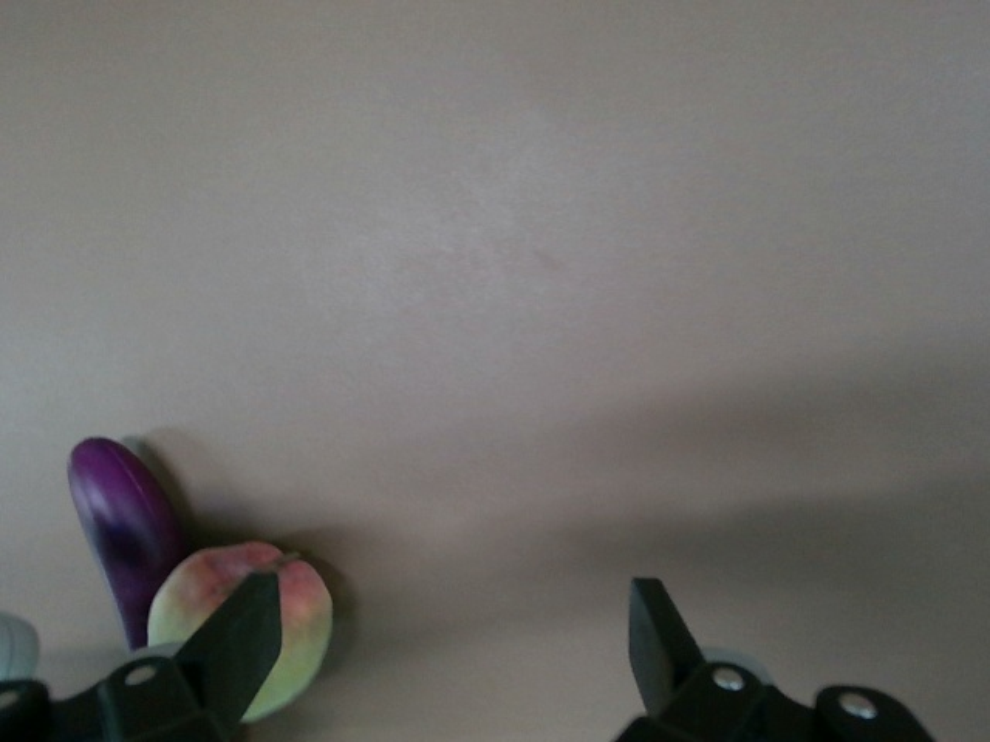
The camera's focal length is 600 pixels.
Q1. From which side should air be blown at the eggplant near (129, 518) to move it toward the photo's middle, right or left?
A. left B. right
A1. A

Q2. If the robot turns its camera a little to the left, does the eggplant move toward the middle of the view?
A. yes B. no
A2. A

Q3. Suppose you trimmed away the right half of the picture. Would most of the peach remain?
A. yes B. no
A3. A

